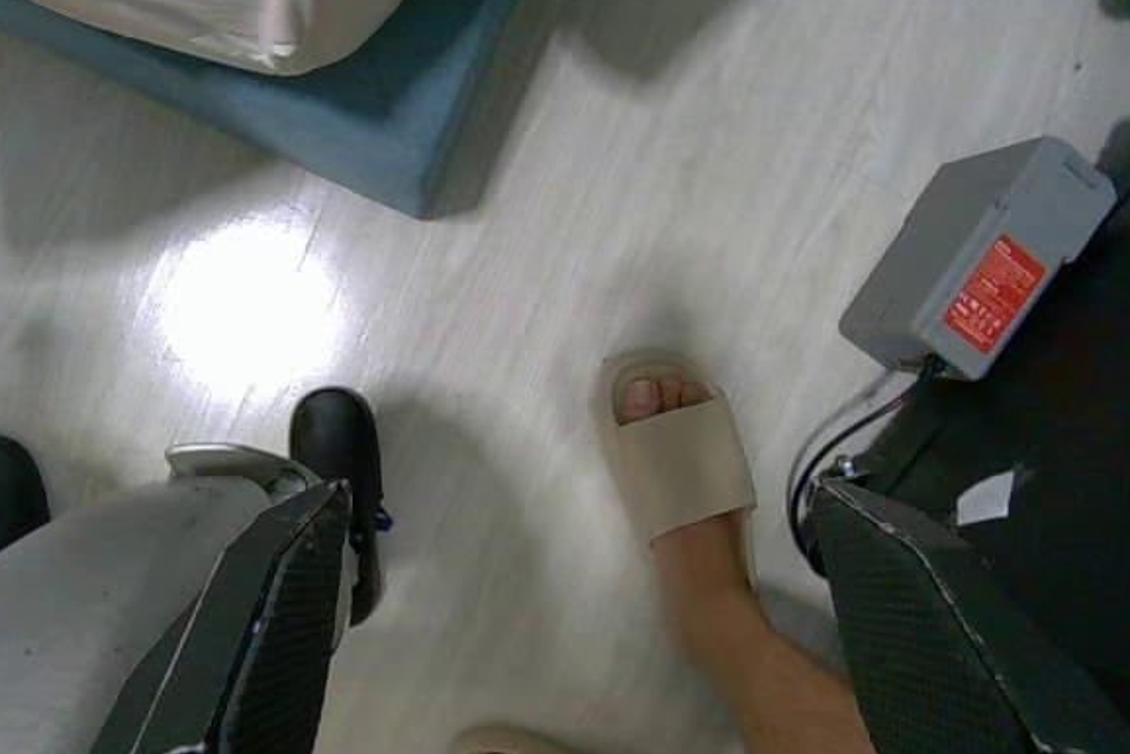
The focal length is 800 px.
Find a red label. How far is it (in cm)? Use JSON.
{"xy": [995, 296], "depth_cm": 60.5}
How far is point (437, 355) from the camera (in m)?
0.692
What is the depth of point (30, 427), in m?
0.653
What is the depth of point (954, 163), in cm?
71.3
